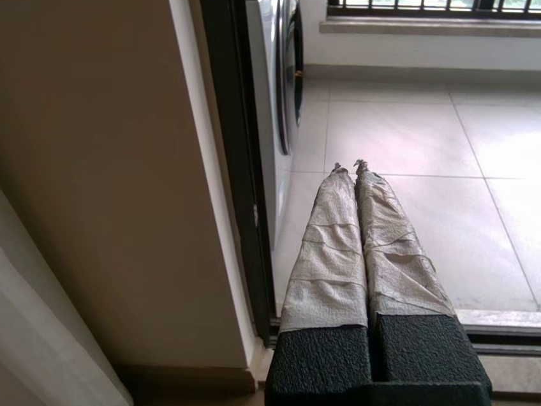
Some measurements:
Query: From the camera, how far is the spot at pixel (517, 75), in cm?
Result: That's 238.1cm.
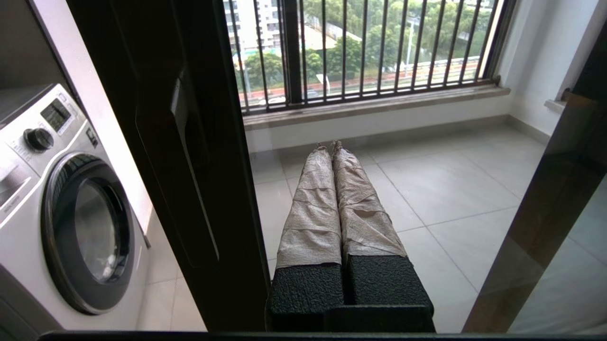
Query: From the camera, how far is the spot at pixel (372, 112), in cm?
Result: That's 243.5cm.
